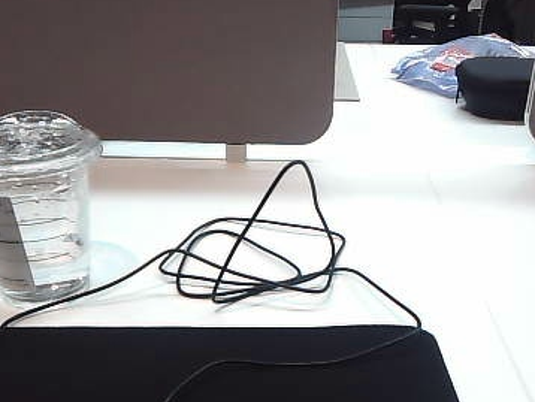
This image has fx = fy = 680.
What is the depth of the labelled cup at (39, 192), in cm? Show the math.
True size ≈ 12.6 cm
Edges: (5, 115), (81, 287)
Apparent size = √((81 − 5)² + (287 − 115)²) = 188 px
Distance = focal length × true size ÷ apparent size = 680 × 12.6 ÷ 188 = 45.6 cm
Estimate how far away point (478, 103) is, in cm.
91.6
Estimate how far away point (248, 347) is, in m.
0.414
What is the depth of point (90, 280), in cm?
48.9
